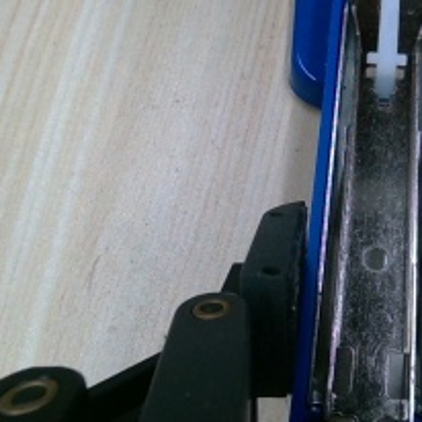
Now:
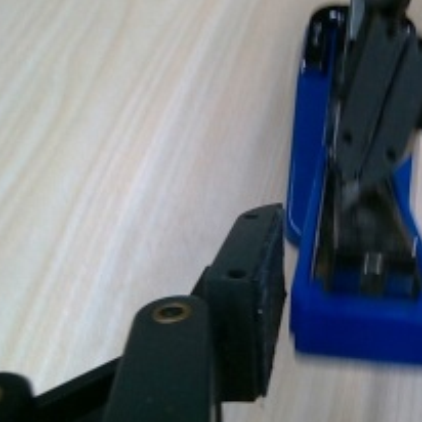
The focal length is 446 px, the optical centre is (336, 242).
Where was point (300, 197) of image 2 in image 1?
[312, 21]
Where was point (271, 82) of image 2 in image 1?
out of view
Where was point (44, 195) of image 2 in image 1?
out of view
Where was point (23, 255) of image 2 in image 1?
out of view
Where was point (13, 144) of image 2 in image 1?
out of view
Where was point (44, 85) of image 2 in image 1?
out of view
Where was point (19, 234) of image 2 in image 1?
out of view
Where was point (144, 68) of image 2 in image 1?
out of view
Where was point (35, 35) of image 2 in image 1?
out of view
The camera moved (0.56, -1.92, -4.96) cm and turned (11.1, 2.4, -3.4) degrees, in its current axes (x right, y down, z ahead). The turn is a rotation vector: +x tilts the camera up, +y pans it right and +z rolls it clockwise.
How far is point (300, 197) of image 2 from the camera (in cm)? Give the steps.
Same point in image 1: (312, 21)
Lens distortion: small
Without the rotation = (312, 21) rotated by (-11.1, -2.4, 3.4) degrees = (305, 118)
Disparity in y = 118 - 197 = -79 px
Pixels from centre = 118 - 242 = -124 px
Depth = (focal length * move down - pixels from centre * move ahead) / disparity = (446 * (-1.92) - (-124) * (-4.96)) / (-79) = (-856.32 - 615.04) / (-79) = -1471.36 / (-79) = 18.6 cm
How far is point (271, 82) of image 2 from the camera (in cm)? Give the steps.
Same point in image 1: out of view, so can't triangulate
Depth by eye: about 22.3 cm
